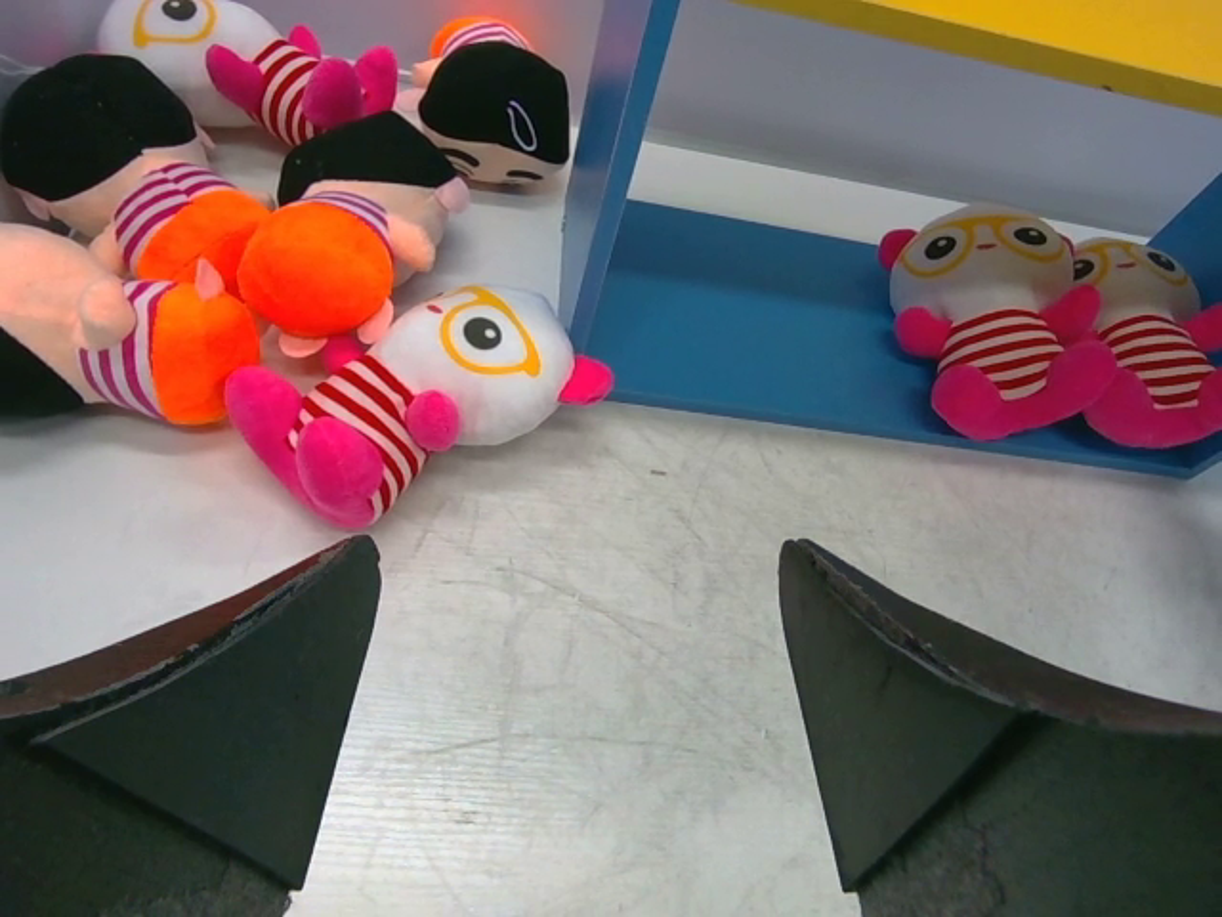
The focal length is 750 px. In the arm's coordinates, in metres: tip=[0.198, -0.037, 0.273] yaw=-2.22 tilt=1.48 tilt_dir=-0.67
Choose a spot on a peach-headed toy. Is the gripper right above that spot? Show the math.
Peach-headed toy: at (149, 348)
Where the gripper would land: (484, 794)
Offset right in the picture ≈ -0.190 m
Offset up in the picture ≈ 0.182 m
Picture right, in the arm's axes = (cos(yaw), sin(yaw)) = (cos(-2.22), sin(-2.22)) = (-0.605, -0.797)
Picture up, in the arm's axes = (-sin(yaw), cos(yaw)) = (0.797, -0.605)
Move = offset right · picture right + offset up · picture up = -0.190 · (-0.605, -0.797) + 0.182 · (0.797, -0.605) = (0.260, 0.041) m
New position = tip + move = (0.198, -0.037) + (0.260, 0.041) = (0.458, 0.004) m
Distance to move = √(0.260² + 0.041²) = 0.263 m
Lined up (within 0.02 m)? 0.263 ≥ 0.02, so no
